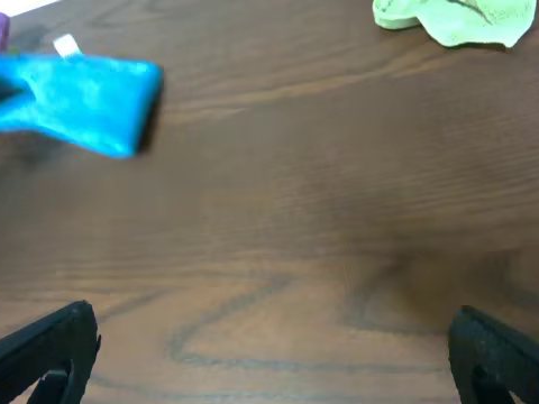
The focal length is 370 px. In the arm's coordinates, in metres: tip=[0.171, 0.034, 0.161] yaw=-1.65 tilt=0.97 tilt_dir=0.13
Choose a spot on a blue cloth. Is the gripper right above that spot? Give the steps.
Blue cloth: pixel (83, 102)
Going straight down, the gripper lands at: (343, 377)
Error right in the picture ~ -0.231 m
Error up in the picture ~ 0.251 m
Picture right, in the arm's axes = (cos(yaw), sin(yaw)) = (cos(-1.65), sin(-1.65)) = (-0.079, -0.997)
Picture up, in the arm's axes = (-sin(yaw), cos(yaw)) = (0.997, -0.079)
Move = error right * picture right + error up * picture up = -0.231 * (-0.079, -0.997) + 0.251 * (0.997, -0.079) = (0.268, 0.210) m
Goal = tip + move = (0.171, 0.034) + (0.268, 0.210) = (0.439, 0.244) m
Distance to move = sqrt(0.268**2 + 0.210**2) = 0.340 m
Lined up (within 0.02 m)? 0.340 >= 0.02, so no
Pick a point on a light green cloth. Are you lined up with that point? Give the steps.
Light green cloth: pixel (459, 21)
Going straight down, the gripper lands at: (343, 377)
Error right in the picture ~ 0.133 m
Error up in the picture ~ 0.284 m
Picture right, in the arm's axes = (cos(yaw), sin(yaw)) = (cos(-1.65), sin(-1.65)) = (-0.079, -0.997)
Picture up, in the arm's axes = (-sin(yaw), cos(yaw)) = (0.997, -0.079)
Move = error right * picture right + error up * picture up = 0.133 * (-0.079, -0.997) + 0.284 * (0.997, -0.079) = (0.273, -0.155) m
Goal = tip + move = (0.171, 0.034) + (0.273, -0.155) = (0.444, -0.121) m
Distance to move = sqrt(0.273**2 + (-0.155)**2) = 0.314 m
Lined up (within 0.02 m)? 0.314 >= 0.02, so no
